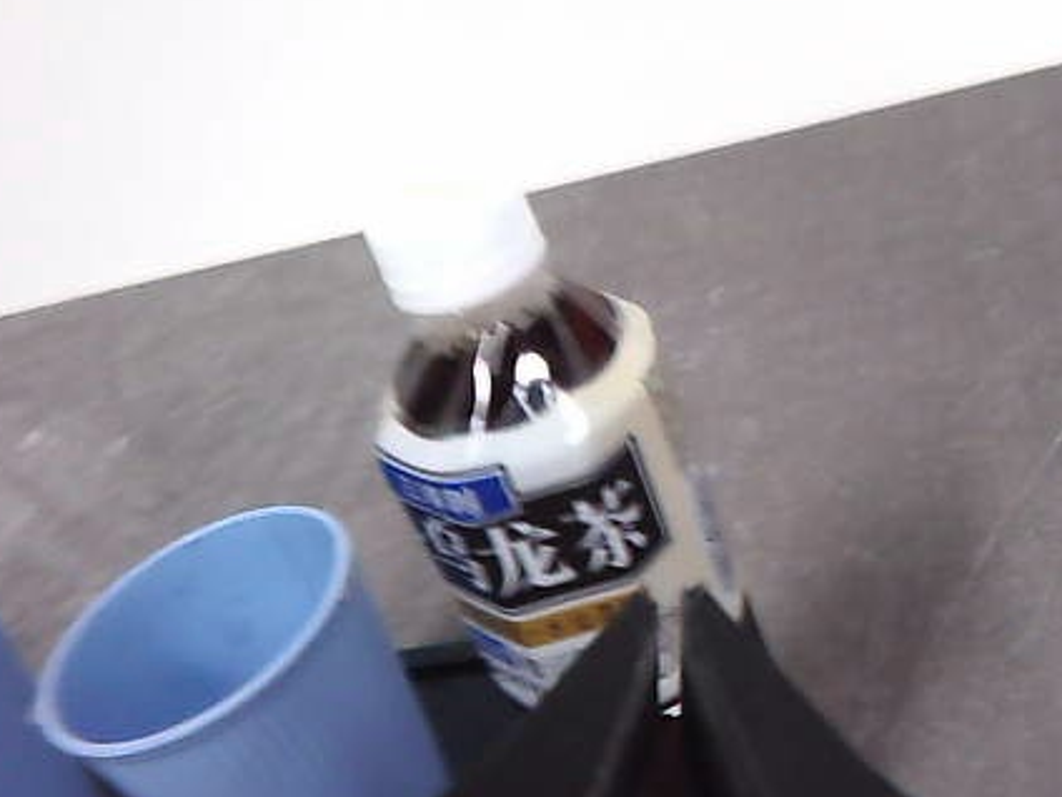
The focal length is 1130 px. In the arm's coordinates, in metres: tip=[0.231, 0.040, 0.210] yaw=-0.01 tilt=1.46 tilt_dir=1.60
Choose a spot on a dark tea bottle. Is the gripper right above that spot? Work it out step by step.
Dark tea bottle: at (532, 487)
Where the gripper would land: below the picture
Error right in the picture ~ -0.035 m
Error up in the picture ~ 0.079 m
Picture right, in the arm's axes = (cos(yaw), sin(yaw)) = (cos(-0.01), sin(-0.01)) = (1.000, -0.010)
Picture up, in the arm's axes = (-sin(yaw), cos(yaw)) = (0.010, 1.000)
Move = error right * picture right + error up * picture up = -0.035 * (1.000, -0.010) + 0.079 * (0.010, 1.000) = (-0.034, 0.079) m
Target = tip + move = (0.231, 0.040) + (-0.034, 0.079) = (0.197, 0.119) m
Distance to move = sqrt((-0.034)**2 + 0.079**2) = 0.086 m
Lined up (within 0.02 m)? 0.086 >= 0.02, so no
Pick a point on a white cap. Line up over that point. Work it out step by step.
White cap: at (454, 244)
Where the gripper would land: below the picture
Error right in the picture ~ -0.034 m
Error up in the picture ~ 0.096 m
Picture right, in the arm's axes = (cos(yaw), sin(yaw)) = (cos(-0.01), sin(-0.01)) = (1.000, -0.010)
Picture up, in the arm's axes = (-sin(yaw), cos(yaw)) = (0.010, 1.000)
Move = error right * picture right + error up * picture up = -0.034 * (1.000, -0.010) + 0.096 * (0.010, 1.000) = (-0.033, 0.096) m
Target = tip + move = (0.231, 0.040) + (-0.033, 0.096) = (0.198, 0.136) m
Distance to move = sqrt((-0.033)**2 + 0.096**2) = 0.102 m
Lined up before moving (within 0.02 m)? 0.102 >= 0.02, so no
